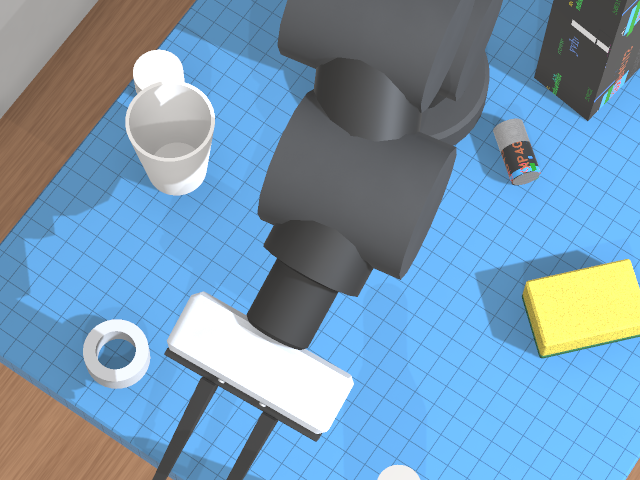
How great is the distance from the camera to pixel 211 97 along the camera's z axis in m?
1.61

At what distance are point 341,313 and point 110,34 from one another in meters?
0.89

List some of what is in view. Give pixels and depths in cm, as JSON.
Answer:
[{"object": "cup", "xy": [172, 134], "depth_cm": 157.8}, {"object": "battery", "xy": [517, 152], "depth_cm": 156.6}]

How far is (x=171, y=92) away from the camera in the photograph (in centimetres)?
152.3

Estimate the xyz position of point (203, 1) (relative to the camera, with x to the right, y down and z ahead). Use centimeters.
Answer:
(-10.1, -20.7, 164.5)

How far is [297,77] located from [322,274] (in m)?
0.35

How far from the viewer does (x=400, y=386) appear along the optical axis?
1.52 metres

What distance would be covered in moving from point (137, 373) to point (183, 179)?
0.16 meters

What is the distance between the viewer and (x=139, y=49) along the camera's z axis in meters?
2.32

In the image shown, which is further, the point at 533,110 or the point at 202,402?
the point at 533,110

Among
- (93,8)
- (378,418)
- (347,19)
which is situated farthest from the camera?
(93,8)

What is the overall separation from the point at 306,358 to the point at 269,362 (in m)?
0.03

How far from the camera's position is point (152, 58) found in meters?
1.60

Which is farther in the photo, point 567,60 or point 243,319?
point 567,60

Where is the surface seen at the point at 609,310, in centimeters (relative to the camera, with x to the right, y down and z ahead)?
(23.0, 5.6, 150.6)

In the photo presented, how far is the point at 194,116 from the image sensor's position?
154.4 cm

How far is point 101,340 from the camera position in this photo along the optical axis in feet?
4.97

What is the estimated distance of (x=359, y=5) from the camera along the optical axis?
128.3cm
